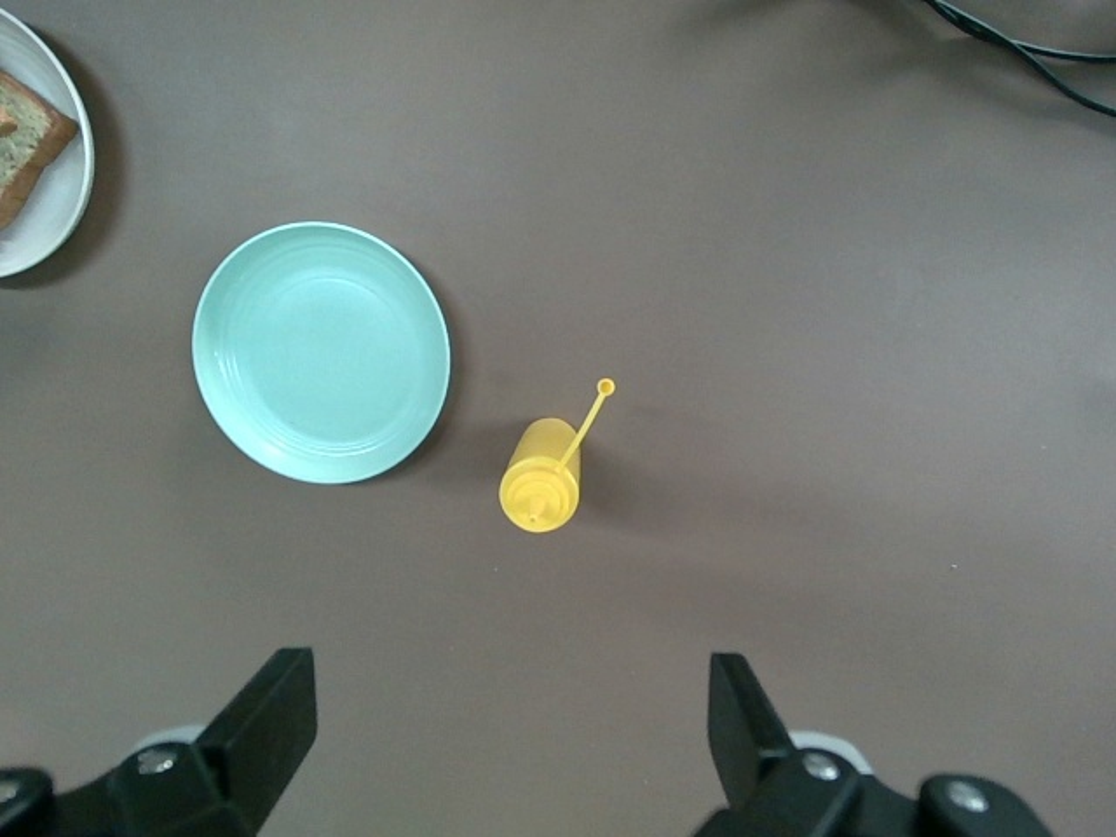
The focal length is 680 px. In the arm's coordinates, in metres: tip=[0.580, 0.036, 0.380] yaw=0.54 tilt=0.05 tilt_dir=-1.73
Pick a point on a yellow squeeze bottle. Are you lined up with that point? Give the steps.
Yellow squeeze bottle: pixel (541, 487)
Going straight down, the gripper lands at: (553, 454)
Offset right in the picture ~ -0.006 m
Offset up in the picture ~ -0.015 m
Picture right, in the arm's axes = (cos(yaw), sin(yaw)) = (cos(0.54), sin(0.54)) = (0.858, 0.514)
Picture up, in the arm's axes = (-sin(yaw), cos(yaw)) = (-0.514, 0.858)
Move = offset right * picture right + offset up * picture up = -0.006 * (0.858, 0.514) + (-0.015) * (-0.514, 0.858) = (0.003, -0.016) m
Goal = tip + move = (0.580, 0.036) + (0.003, -0.016) = (0.583, 0.020) m
Length of the move = sqrt(0.003**2 + (-0.016)**2) = 0.016 m
Lined up (within 0.02 m)? 0.016 < 0.02, so yes
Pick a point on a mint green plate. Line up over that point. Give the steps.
Mint green plate: pixel (319, 330)
Going straight down, the gripper lands at: (553, 454)
Offset right in the picture ~ -0.185 m
Offset up in the picture ~ 0.076 m
Picture right, in the arm's axes = (cos(yaw), sin(yaw)) = (cos(0.54), sin(0.54)) = (0.858, 0.514)
Picture up, in the arm's axes = (-sin(yaw), cos(yaw)) = (-0.514, 0.858)
Move = offset right * picture right + offset up * picture up = -0.185 * (0.858, 0.514) + 0.076 * (-0.514, 0.858) = (-0.198, -0.030) m
Goal = tip + move = (0.580, 0.036) + (-0.198, -0.030) = (0.382, 0.006) m
Length of the move = sqrt((-0.198)**2 + (-0.030)**2) = 0.200 m
Already lined up (within 0.02 m)? 0.200 >= 0.02, so no
